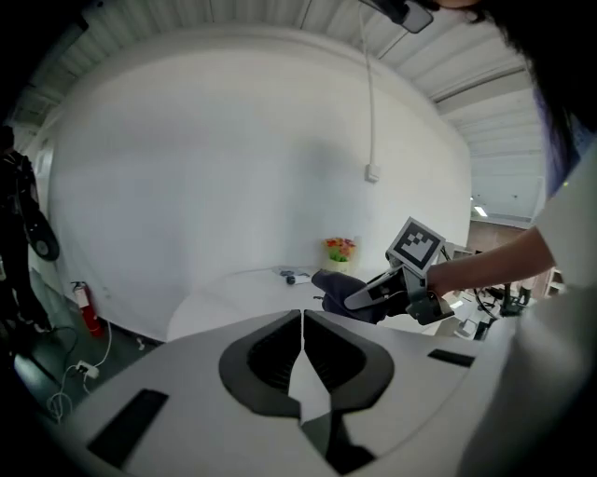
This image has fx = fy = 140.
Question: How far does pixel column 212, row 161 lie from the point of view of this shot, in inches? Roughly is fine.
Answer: 21 in.

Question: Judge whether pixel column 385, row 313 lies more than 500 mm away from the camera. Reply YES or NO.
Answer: NO.

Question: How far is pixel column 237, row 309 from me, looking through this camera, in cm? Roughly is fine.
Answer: 35 cm.

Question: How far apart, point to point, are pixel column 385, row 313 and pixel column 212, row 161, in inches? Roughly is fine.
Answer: 32 in.

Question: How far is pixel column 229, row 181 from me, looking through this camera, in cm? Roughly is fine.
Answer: 58 cm.

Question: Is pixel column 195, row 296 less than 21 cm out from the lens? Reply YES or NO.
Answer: NO.

